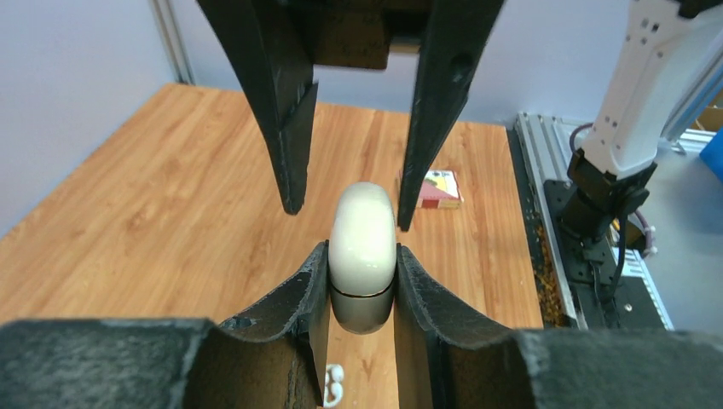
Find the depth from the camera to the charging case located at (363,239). From where the picture was taken, the charging case located at (363,239) is about 0.116 m away.
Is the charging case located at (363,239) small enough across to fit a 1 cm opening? No.
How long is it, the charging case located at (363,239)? At full length, the charging case located at (363,239) measures close to 0.054 m.
